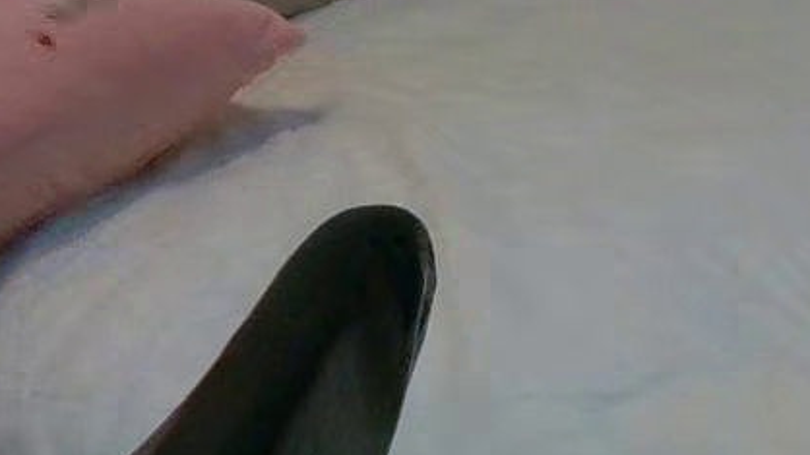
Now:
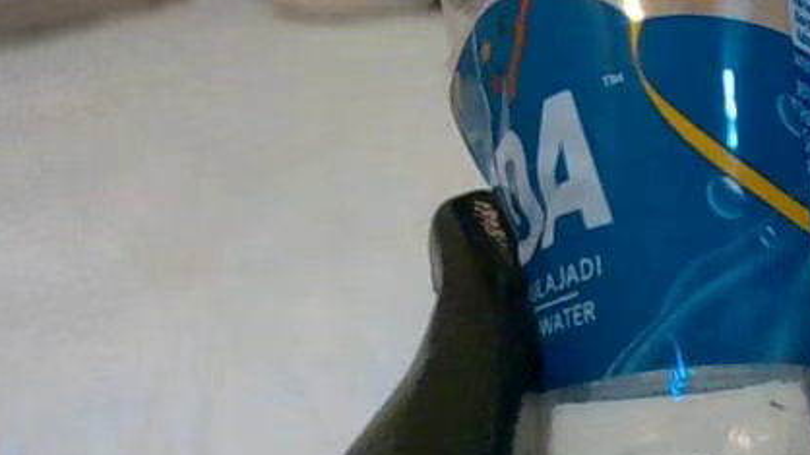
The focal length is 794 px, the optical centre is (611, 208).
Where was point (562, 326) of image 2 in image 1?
moved
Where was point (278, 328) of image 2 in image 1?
[800, 165]
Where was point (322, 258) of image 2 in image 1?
[794, 115]
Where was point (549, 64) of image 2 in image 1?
moved
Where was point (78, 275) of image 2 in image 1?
[600, 137]
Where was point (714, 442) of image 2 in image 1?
out of view
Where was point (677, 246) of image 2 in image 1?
out of view
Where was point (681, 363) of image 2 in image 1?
out of view
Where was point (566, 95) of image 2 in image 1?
out of view
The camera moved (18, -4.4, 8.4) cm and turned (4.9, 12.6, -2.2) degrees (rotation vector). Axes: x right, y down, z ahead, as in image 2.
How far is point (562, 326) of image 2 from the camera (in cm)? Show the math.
In image 1: it moved, so can't triangulate
Depth ≈ 7.9 cm
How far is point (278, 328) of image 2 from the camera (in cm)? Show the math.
In image 1: (800, 165)
Lens distortion: small
Without the rotation = (800, 165) rotated by (-4.9, -12.6, 2.2) degrees = (622, 237)
Disparity in x = 622 − 278 = 344 px
Pixels from centre = 622 − 611 = 11 px
Depth = (focal length × move right − pixels from centre × move ahead) ÷ disparity = (794 × 18 − 11 × 8.4) ÷ 344 = (14292 − 92.4) ÷ 344 = 14199.6 ÷ 344 = 41.3 cm
